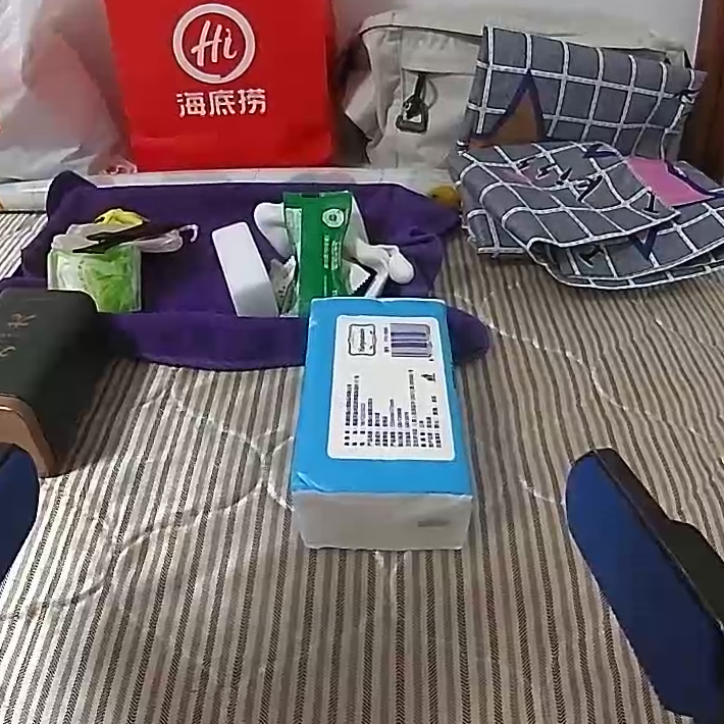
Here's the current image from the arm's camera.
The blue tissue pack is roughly 8.8 centimeters across.
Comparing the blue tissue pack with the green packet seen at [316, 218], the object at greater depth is the green packet.
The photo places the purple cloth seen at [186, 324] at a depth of 43.7 centimeters.
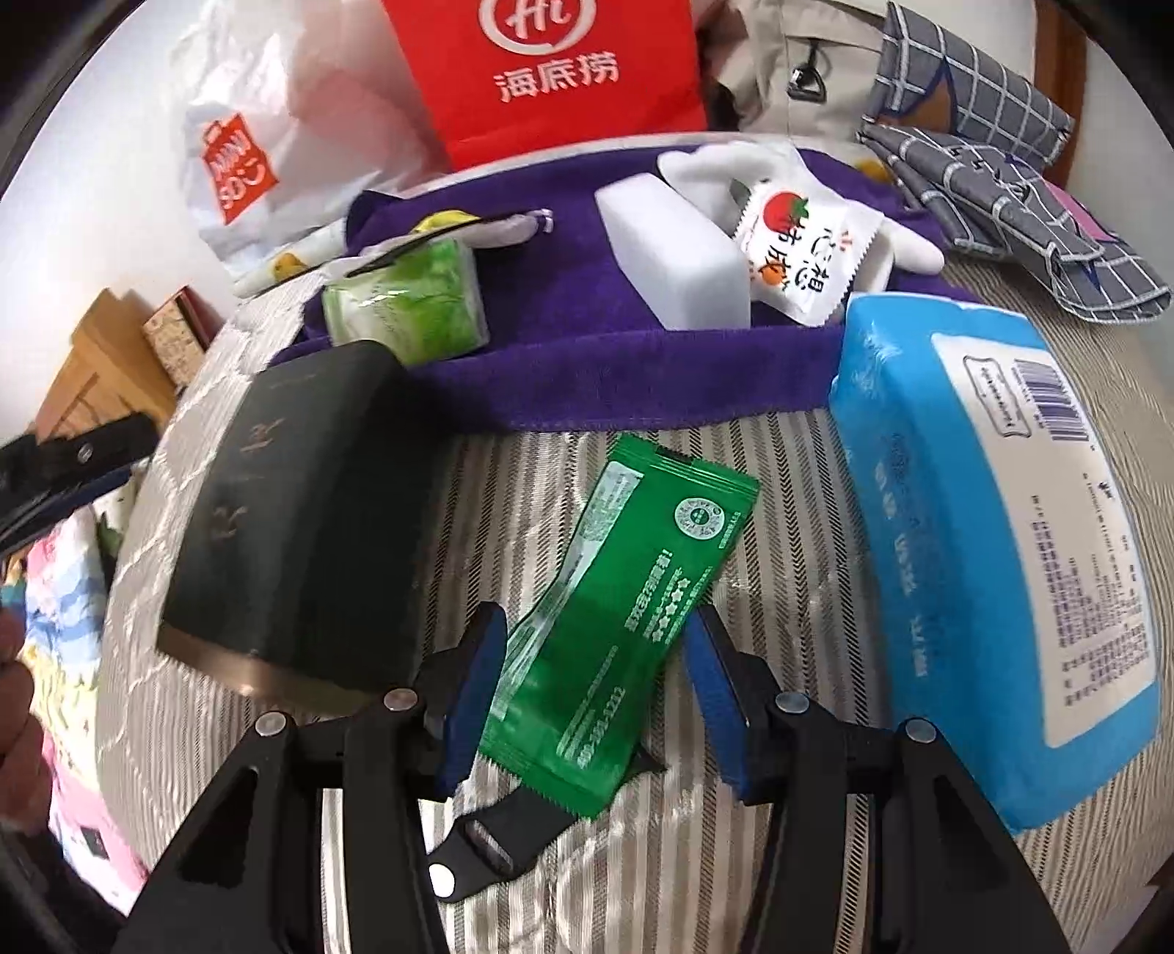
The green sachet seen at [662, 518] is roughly 4.4 centimeters across.
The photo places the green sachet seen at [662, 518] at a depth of 15.1 centimeters.
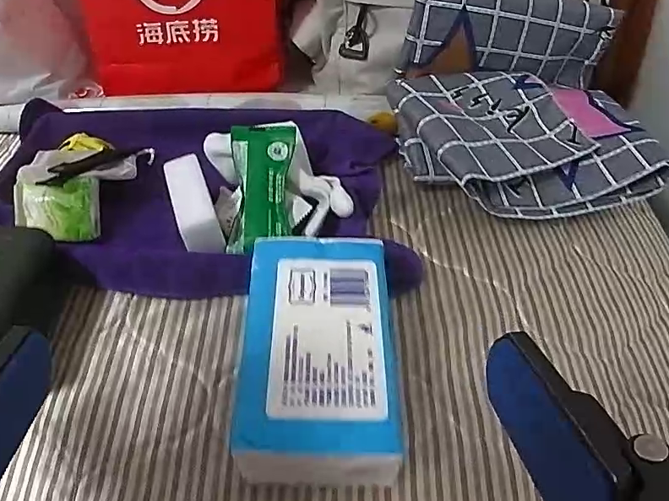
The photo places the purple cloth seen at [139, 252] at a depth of 37.8 centimeters.
